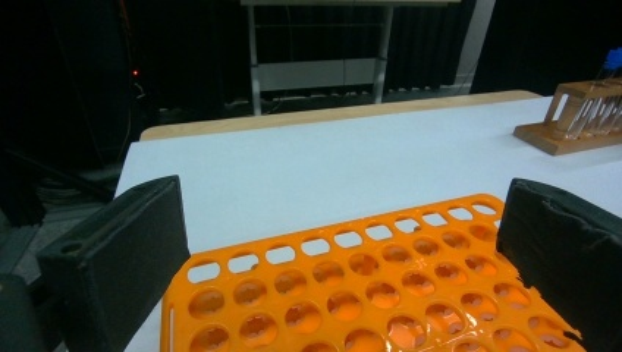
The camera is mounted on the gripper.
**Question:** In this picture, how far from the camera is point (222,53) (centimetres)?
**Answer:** approx. 205.2 cm

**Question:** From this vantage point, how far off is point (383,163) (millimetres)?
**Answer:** approx. 390 mm

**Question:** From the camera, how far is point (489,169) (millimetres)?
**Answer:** approx. 384 mm

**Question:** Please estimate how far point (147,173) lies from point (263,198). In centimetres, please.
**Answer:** approx. 14.3 cm

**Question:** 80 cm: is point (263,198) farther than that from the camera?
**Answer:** no

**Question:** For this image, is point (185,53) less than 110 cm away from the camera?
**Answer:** no

